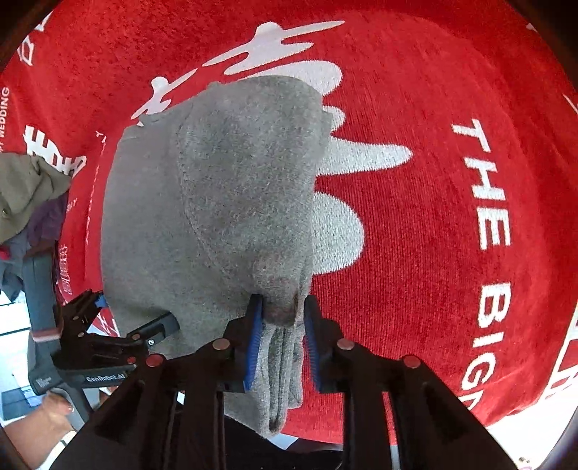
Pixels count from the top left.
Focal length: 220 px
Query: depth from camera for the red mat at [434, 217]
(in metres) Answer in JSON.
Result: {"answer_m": 0.117}
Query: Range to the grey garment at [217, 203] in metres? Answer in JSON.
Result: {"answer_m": 0.128}
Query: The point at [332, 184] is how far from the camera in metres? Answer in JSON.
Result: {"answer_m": 0.142}
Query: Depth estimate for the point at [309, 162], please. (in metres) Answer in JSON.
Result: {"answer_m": 0.114}
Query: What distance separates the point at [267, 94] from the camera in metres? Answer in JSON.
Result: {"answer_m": 0.117}
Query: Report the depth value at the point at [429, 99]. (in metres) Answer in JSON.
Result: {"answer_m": 0.116}
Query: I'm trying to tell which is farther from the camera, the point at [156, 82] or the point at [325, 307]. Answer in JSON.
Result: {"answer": "point at [156, 82]"}
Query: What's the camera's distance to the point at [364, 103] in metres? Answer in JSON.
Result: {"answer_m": 0.135}
